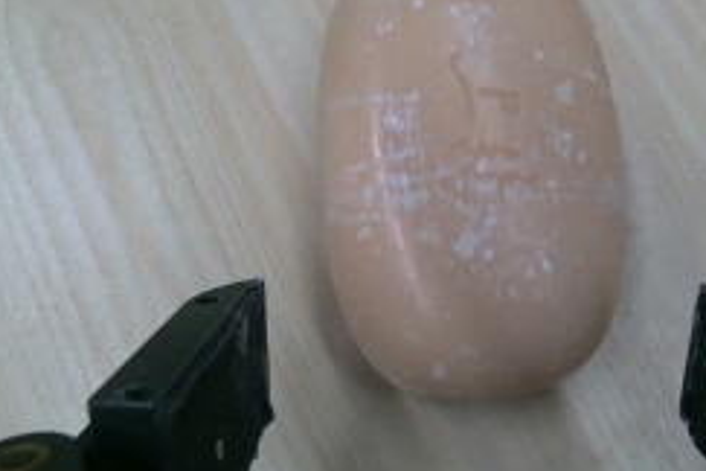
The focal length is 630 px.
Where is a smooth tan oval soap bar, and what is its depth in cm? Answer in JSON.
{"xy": [472, 143], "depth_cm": 11.2}
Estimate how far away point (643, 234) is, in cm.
14.0
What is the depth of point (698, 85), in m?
0.146
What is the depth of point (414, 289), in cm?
10.9
